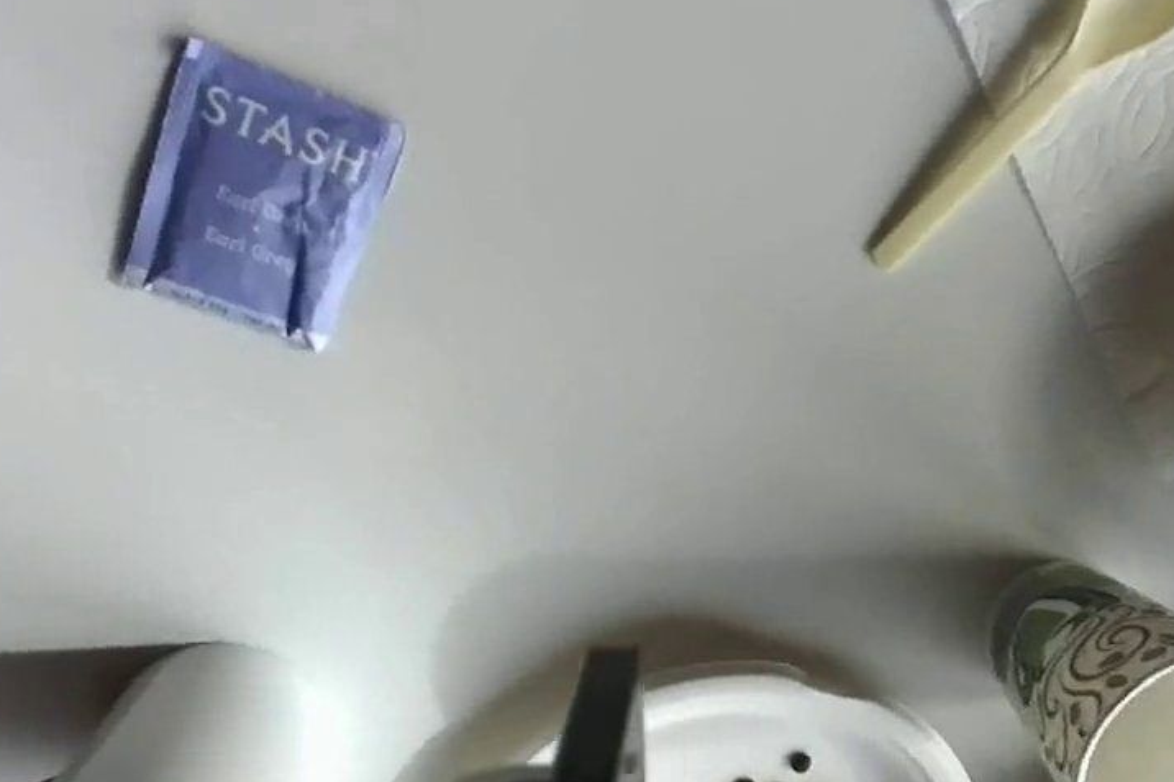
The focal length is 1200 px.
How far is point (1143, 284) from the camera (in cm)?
43.8
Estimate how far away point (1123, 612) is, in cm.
40.7
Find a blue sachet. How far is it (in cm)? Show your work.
Position in the image: (273, 154)
Edges: (216, 310), (299, 82)
Span in pixels = √((299 - 216)² + (310 - 82)²) = 243 px
Real span ≈ 7.5 cm
Depth = focal length · real span / span in pixels = 1200 · 7.5 / 243 = 37.0 cm
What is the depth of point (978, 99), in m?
0.405
